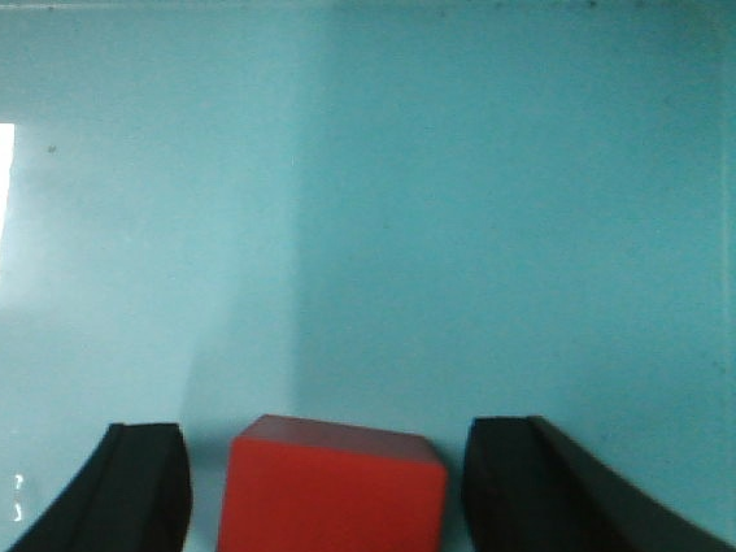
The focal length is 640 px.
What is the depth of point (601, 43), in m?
0.143
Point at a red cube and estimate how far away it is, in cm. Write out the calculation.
Location: (327, 533)
Edge pixels: (221, 516), (440, 543)
Size in the image = sqrt((440 - 221)^2 + (543 - 516)^2) = 221 px
True size ≈ 3.6 cm
Distance from the camera = focal length * true size / size in the image = 640 * 3.6 / 221 = 10.4 cm
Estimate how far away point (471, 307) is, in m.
0.139
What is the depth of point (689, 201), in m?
0.138
